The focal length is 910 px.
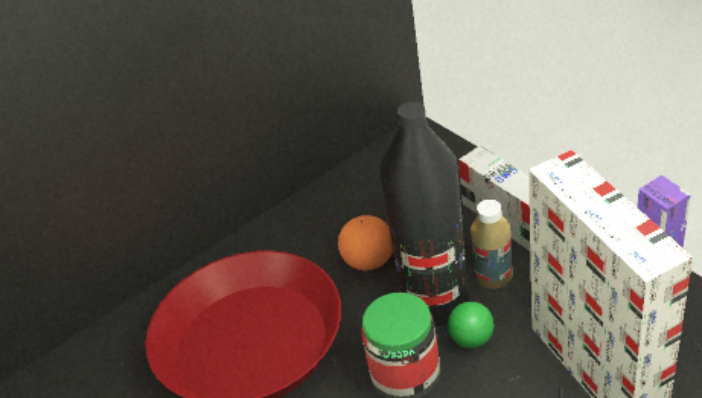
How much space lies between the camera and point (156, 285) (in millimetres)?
1280

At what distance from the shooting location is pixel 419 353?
1.017 meters

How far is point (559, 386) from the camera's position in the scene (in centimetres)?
105.5

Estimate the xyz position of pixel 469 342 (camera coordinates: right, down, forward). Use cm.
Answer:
(14.2, 17.2, 108.6)

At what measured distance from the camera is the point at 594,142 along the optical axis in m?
2.541

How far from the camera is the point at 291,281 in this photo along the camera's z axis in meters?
1.227

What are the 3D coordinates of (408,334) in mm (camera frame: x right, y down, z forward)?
(64, 150, 1009)

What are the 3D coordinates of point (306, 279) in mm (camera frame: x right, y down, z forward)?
(-57, 106, 1212)

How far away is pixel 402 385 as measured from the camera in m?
1.046

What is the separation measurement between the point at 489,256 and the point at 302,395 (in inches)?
11.21

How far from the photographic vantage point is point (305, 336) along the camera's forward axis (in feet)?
3.833

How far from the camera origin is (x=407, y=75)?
4.662ft

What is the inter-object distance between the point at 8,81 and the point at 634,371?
0.725 metres

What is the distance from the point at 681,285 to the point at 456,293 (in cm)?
33.7

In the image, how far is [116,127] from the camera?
3.703 ft
